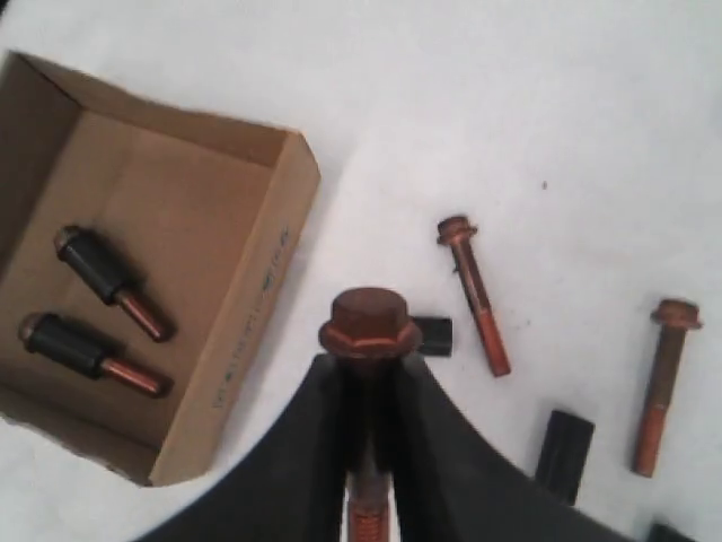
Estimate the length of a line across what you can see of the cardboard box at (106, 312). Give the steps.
Physical span ≈ 16.1 cm
Edges: (68, 447), (165, 106)
Apparent span = √((165 − 68)² + (447 − 106)²) = 355 px
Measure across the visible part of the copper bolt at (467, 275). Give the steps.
Physical span ≈ 7.3 cm
Edges: (453, 217), (489, 367)
Apparent span = √((489 − 453)² + (367 − 217)²) = 154 px
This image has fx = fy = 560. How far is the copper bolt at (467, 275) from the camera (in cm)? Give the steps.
Distance = focal length × physical span ÷ apparent span = 560 × 7.3 ÷ 154 = 26.5 cm
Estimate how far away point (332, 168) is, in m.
0.302
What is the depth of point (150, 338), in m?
0.286
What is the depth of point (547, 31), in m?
0.309
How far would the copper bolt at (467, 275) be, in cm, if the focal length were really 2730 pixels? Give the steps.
Distance = focal length × physical span ÷ apparent span = 2730 × 7.3 ÷ 154 = 129.4 cm
